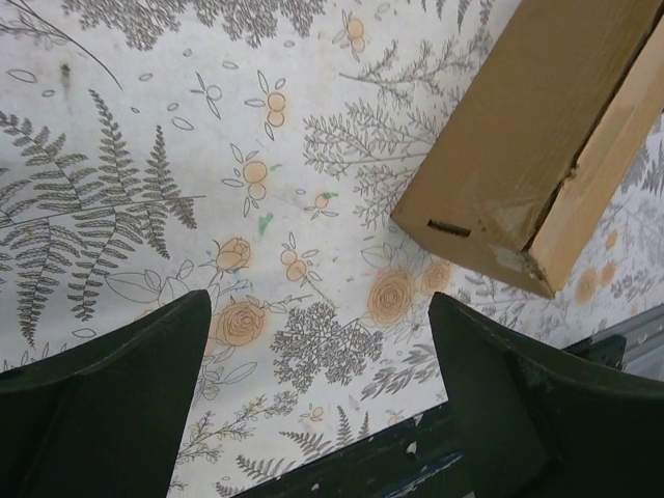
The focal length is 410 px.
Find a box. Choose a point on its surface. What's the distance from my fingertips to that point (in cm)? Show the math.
Where the fingertips would meet: pixel (320, 302), depth ≈ 14.9 cm
Box: pixel (508, 196), depth ≈ 20.0 cm
Forward = object depth - fingertip depth = 20.0 - 14.9 = 5.1 cm
Right of the fingertips ≈ 9.3 cm
Down from the fingertips ≈ -4.6 cm
Total distance = √(forward² + right² + down²) = √(5.1² + 9.3² + (-4.6)²) = 11.6 cm
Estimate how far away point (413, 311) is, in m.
0.291
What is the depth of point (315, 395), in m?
0.265
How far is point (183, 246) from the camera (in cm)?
19.8
